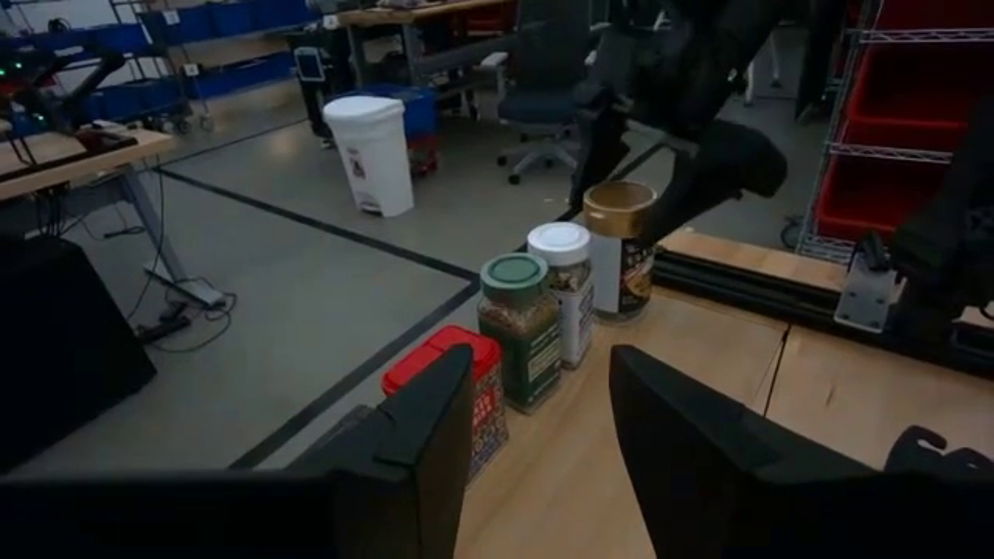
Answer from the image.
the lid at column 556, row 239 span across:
4 cm.
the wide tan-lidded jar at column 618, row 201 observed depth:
39 cm.
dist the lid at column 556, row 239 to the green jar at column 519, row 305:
6 cm.
